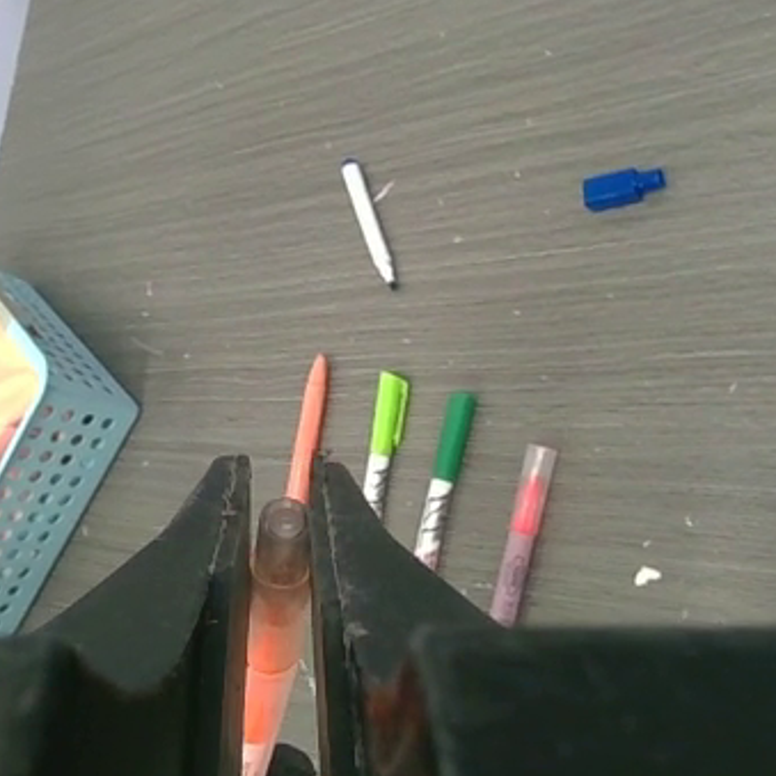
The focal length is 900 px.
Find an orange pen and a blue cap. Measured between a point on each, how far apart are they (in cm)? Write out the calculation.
Orange pen: at (312, 413), depth: about 47.8 cm
Blue cap: at (623, 186), depth: about 38.8 cm
Offset across the image: about 16.7 cm
Depth offset = 47.8 - 38.8 = 9.0 cm
Distance = sqrt(offset across the image^2 + depth offset^2) = sqrt(16.7^2 + 9.0^2) = 19.0 cm
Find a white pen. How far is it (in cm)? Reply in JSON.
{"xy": [362, 207], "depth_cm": 48.9}
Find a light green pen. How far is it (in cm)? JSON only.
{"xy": [388, 420], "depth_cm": 44.4}
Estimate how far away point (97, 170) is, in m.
0.679
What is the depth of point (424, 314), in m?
0.455
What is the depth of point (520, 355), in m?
0.415
